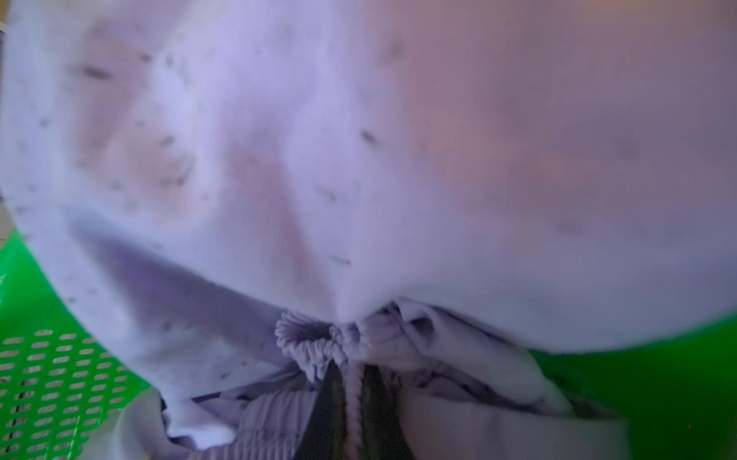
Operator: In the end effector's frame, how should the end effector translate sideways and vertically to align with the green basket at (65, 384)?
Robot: 20.8 centimeters to the left, 8.9 centimeters down.
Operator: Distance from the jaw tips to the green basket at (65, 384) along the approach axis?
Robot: 5.3 centimeters.
